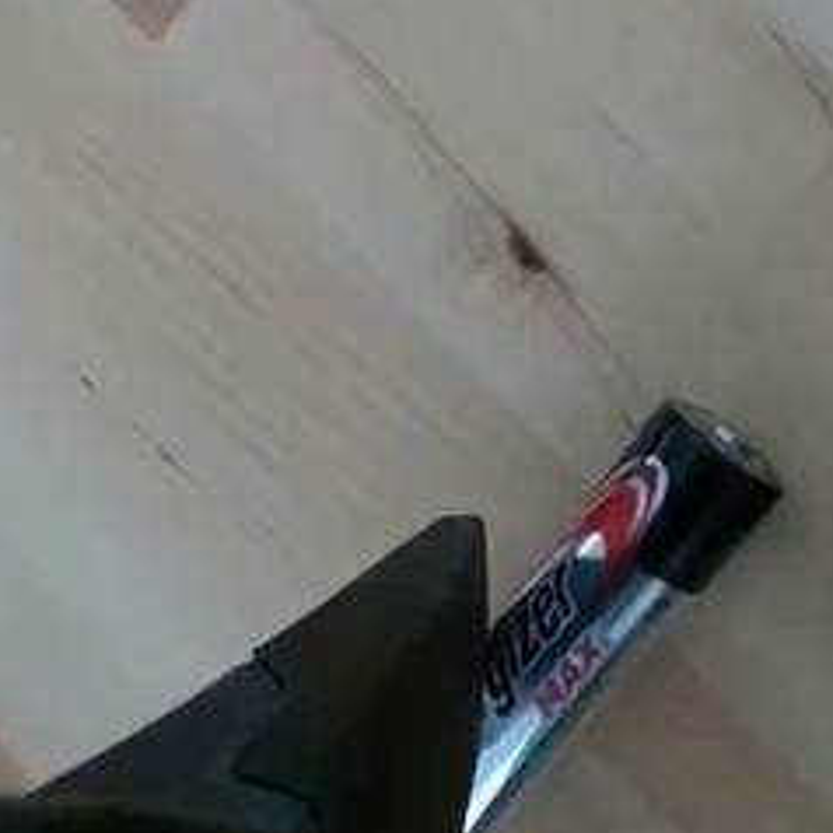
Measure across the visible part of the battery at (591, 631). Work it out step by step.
True size ~ 1.1 cm
Edges: (528, 581), (626, 660)
Apparent size = sqrt((626 - 528)**2 + (660 - 581)**2) = 126 px
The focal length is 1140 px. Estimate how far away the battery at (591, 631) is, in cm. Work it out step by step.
Distance from the camera = focal length * true size / apparent size = 1140 * 1.1 / 126 = 10.0 cm
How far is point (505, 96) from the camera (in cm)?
9.8
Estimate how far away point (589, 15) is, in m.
0.10
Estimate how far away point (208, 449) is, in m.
0.11
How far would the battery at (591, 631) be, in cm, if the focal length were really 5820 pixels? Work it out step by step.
Distance from the camera = focal length * true size / apparent size = 5820 * 1.1 / 126 = 50.8 cm
